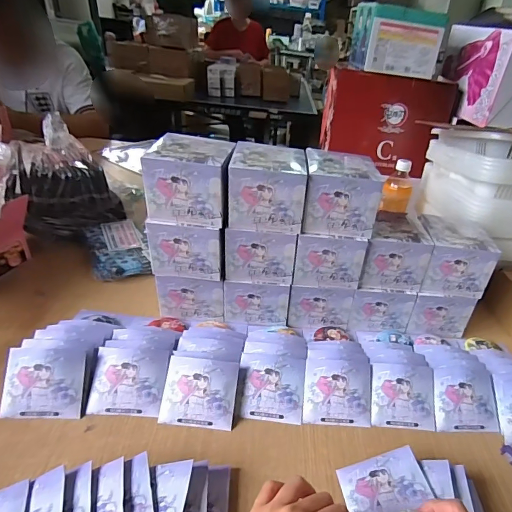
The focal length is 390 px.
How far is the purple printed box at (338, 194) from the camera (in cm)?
61.3
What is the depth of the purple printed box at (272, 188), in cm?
59.2
